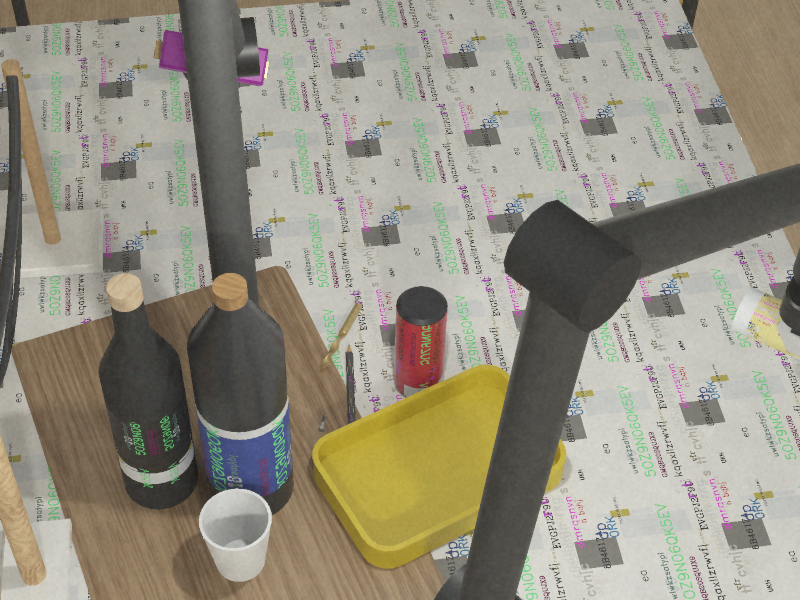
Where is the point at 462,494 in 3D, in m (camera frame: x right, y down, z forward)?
(0.064, 0.200, 1.446)

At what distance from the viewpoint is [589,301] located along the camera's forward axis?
2.794ft

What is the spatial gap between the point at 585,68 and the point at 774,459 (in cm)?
64.7

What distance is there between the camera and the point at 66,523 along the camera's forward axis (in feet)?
4.598

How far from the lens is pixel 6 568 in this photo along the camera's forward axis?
1.367m

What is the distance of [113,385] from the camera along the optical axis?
1.289 meters

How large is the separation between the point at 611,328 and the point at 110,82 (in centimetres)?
74.6

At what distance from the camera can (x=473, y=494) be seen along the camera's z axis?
144.6cm

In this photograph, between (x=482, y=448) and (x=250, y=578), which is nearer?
(x=250, y=578)

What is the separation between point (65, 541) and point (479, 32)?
93.1 centimetres

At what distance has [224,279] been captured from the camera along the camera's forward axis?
4.005 feet

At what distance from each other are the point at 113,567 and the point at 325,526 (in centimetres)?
21.3

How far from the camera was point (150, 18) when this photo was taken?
1.946 m

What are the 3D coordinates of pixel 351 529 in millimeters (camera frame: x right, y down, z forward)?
(-48, 228, 1400)

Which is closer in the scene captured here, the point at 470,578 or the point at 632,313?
the point at 470,578

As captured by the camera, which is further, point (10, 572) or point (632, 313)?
point (632, 313)

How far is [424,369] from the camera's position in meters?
1.484
